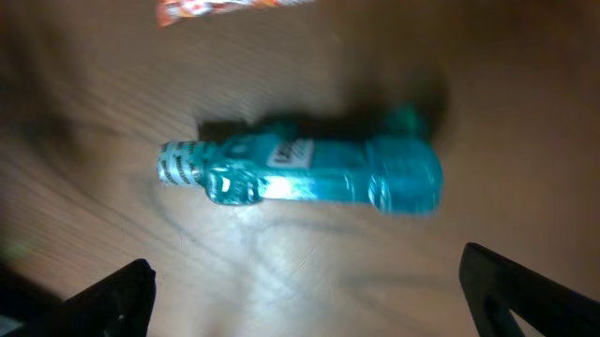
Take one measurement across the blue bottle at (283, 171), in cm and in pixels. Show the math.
True size ~ 17.6 cm
Opposite edges: (158, 169), (441, 174)
Size in the image = sqrt((441 - 158)**2 + (174 - 169)**2) = 283 px
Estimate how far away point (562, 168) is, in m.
0.211
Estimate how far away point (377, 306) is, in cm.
25.7
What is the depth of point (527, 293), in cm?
6.7
